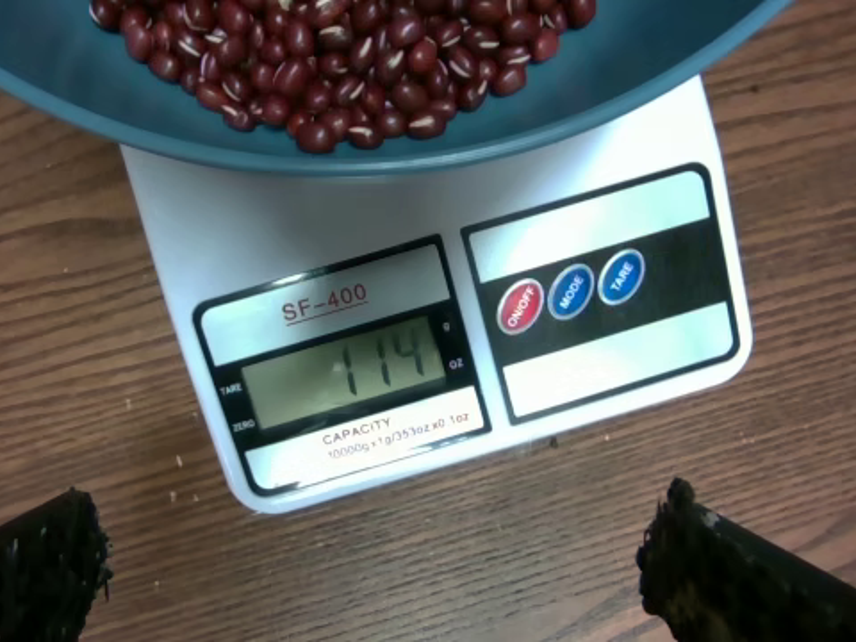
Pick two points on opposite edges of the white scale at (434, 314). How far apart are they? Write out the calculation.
Physical size ~ 15.2 cm
Opposite edges: (179, 336), (729, 199)
Size in pixels = sqrt((729 - 179)**2 + (336 - 199)**2) = 567 px
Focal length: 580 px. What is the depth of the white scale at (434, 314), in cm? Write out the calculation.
Distance = focal length * physical size / size in pixels = 580 * 15.2 / 567 = 15.5 cm
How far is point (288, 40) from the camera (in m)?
0.119
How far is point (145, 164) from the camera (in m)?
0.149
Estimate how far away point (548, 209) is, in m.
0.154
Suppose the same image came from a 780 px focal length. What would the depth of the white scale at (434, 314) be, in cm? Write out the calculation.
Distance = focal length * physical size / size in pixels = 780 * 15.2 / 567 = 20.9 cm
